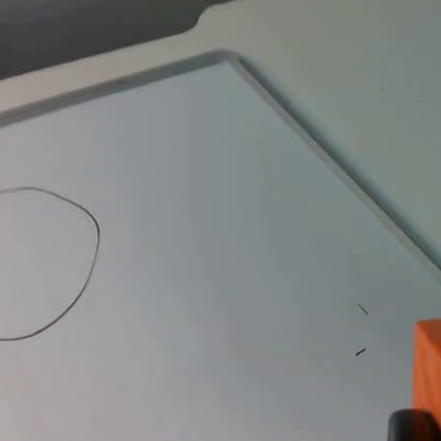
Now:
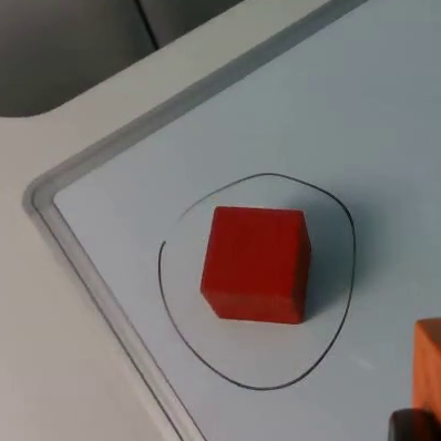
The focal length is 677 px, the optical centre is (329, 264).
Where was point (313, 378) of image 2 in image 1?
[45, 332]
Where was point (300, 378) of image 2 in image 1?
[34, 331]
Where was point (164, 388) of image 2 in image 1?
out of view
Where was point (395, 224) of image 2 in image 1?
[132, 233]
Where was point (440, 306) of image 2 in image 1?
[159, 290]
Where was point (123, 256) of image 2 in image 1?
out of view
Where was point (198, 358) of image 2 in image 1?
out of view
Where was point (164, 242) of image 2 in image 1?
out of view
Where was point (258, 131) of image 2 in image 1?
[31, 158]
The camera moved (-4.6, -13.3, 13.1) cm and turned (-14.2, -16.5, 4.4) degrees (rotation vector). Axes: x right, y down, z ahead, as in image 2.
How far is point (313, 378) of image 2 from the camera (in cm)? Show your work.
In image 1: (45, 332)
Lens distortion: small
With the camera's turn undone = (45, 332) rotated by (14.2, 16.5, -4.4) degrees = (254, 176)
Shift in y = 176 - 378 = -202 px
Pixels from centre = 176 - 264 = -88 px
Depth = (focal length * move down - pixels from centre * move ahead) / shift = (677 * (-13.3) - (-88) * 13.1) / (-202) = (-9004.1 - (-1152.8)) / (-202) = -7851.3 / (-202) = 38.9 cm
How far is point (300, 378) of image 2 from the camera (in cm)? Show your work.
In image 1: (34, 331)
Lens distortion: small
With the camera's turn undone = (34, 331) rotated by (14.2, 16.5, -4.4) degrees = (245, 176)
Shift in y = 176 - 378 = -202 px
Pixels from centre = 176 - 264 = -88 px
Depth = (focal length * move down - pixels from centre * move ahead) / shift = (677 * (-13.3) - (-88) * 13.1) / (-202) = (-9004.1 - (-1152.8)) / (-202) = -7851.3 / (-202) = 38.9 cm
